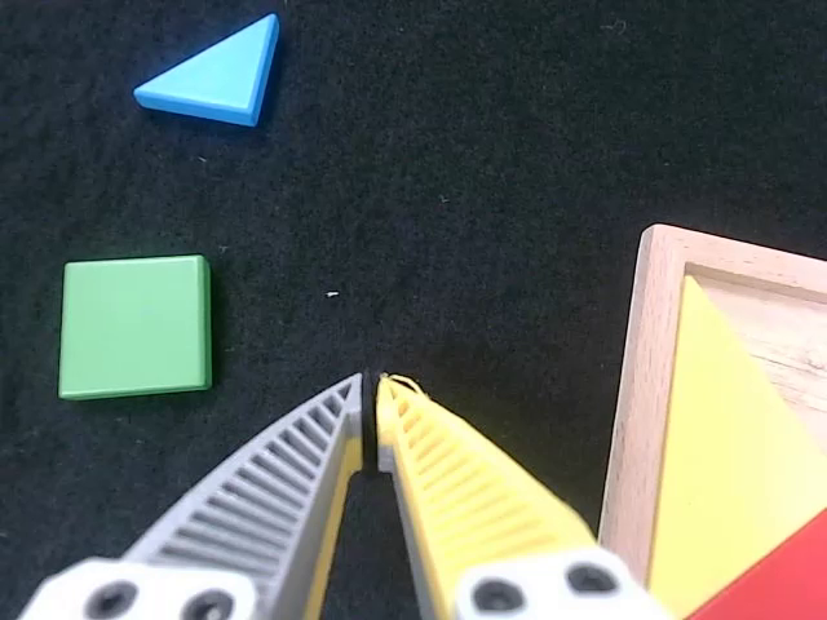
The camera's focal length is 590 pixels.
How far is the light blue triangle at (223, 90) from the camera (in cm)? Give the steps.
Real size ≈ 2.5 cm
Edge pixels: (202, 51), (244, 126)
Size in pixels = √((244 − 202)² + (126 − 51)²) = 86 px
Distance from the camera = focal length × real size ÷ size in pixels = 590 × 2.5 ÷ 86 = 17.2 cm
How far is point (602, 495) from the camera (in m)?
0.156
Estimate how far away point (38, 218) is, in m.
0.165
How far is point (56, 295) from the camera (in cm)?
16.1
